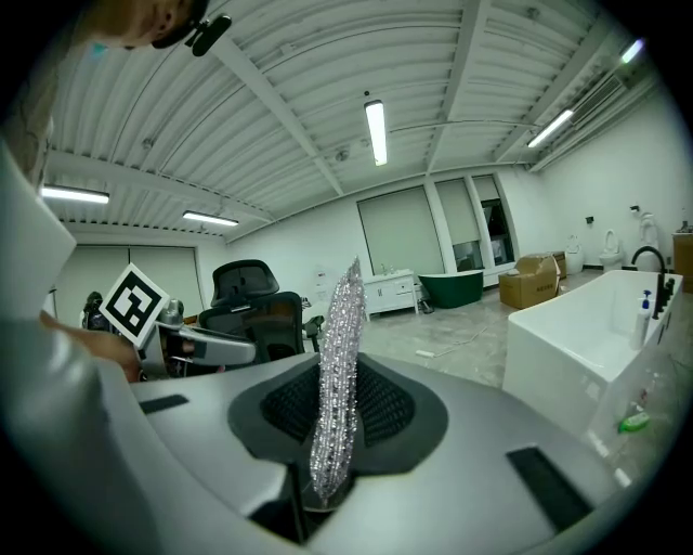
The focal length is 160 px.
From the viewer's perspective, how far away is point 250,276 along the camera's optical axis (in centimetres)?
69.8

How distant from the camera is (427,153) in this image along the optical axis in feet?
8.305

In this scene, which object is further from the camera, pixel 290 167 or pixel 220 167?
pixel 290 167

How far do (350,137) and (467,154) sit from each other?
258.7 centimetres

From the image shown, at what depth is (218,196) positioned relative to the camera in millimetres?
2321

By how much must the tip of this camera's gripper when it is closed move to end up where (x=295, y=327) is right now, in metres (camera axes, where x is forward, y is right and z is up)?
(0.669, -0.243, -0.215)

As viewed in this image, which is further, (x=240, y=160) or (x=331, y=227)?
(x=331, y=227)

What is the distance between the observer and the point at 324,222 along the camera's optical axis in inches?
141.27

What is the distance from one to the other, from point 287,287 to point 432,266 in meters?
3.337

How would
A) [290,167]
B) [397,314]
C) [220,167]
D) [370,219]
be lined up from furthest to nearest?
[370,219]
[397,314]
[290,167]
[220,167]

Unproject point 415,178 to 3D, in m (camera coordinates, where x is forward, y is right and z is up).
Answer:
(3.164, 1.554, 2.128)

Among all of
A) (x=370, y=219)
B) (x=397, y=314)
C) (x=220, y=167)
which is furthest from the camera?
(x=370, y=219)

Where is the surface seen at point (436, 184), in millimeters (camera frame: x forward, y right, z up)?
(3122, 2057, 2007)

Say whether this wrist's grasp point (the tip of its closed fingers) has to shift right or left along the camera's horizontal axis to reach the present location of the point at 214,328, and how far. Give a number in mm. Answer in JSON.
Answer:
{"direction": "left", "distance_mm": 596}

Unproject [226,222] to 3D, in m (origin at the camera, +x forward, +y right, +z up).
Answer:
(2.782, -2.370, 1.032)

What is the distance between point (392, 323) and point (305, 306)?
1.902 m

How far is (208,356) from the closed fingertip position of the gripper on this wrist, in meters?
0.154

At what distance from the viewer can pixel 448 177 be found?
117.36 inches

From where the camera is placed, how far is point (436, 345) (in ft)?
5.325

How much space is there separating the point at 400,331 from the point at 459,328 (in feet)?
2.722

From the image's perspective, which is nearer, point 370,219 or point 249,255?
point 370,219

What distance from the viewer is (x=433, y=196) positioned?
3086 mm

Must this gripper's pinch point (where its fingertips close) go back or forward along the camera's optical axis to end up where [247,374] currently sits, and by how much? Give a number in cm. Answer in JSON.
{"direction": "back", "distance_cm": 4.6}

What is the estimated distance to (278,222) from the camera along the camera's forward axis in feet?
12.521

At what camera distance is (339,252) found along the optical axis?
3550 millimetres

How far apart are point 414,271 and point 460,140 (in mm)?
2727

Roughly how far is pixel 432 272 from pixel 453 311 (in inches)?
42.26
